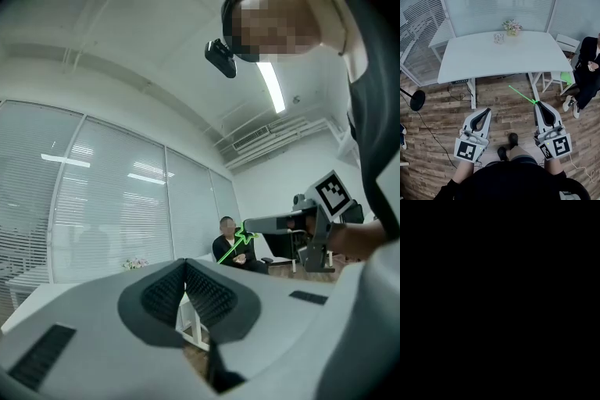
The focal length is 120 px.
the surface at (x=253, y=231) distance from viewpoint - 0.2 m
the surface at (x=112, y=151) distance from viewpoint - 0.9 m
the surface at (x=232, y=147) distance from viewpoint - 3.3 m
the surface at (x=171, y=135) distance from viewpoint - 1.8 m
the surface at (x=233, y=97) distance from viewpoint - 2.0 m
